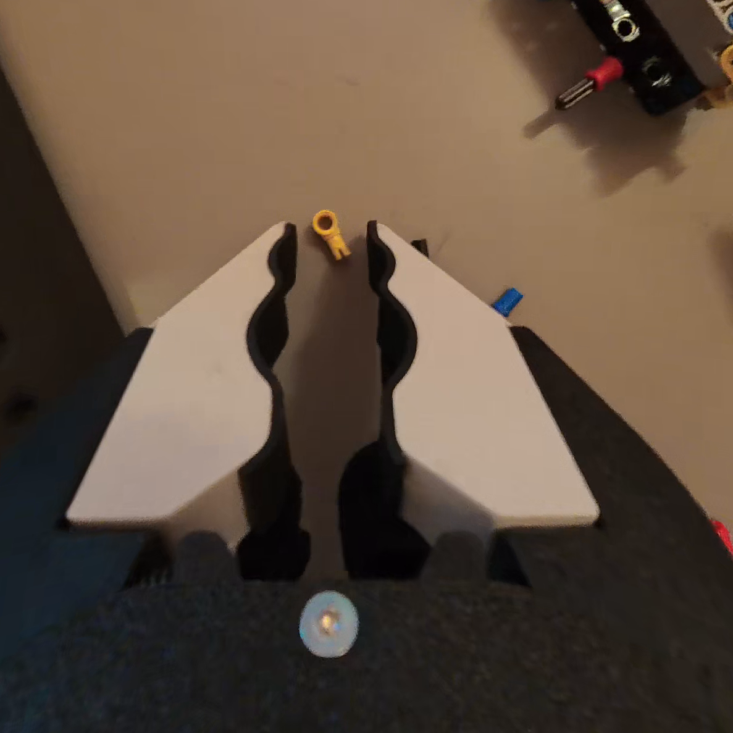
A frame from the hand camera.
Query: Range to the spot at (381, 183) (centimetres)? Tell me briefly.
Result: Its depth is about 15.1 centimeters.
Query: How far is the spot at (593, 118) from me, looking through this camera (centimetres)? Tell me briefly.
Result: Approximately 14.9 centimeters.
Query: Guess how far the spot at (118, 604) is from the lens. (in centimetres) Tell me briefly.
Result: Roughly 5.5 centimeters.
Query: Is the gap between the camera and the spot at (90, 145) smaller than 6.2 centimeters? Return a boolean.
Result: False
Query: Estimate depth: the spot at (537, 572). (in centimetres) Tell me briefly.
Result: About 6.4 centimeters from the camera.
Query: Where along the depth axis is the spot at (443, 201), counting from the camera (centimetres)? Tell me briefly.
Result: The spot at (443, 201) sits about 15.3 centimeters away.
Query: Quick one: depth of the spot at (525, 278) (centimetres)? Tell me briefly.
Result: Estimated at 15.9 centimeters.
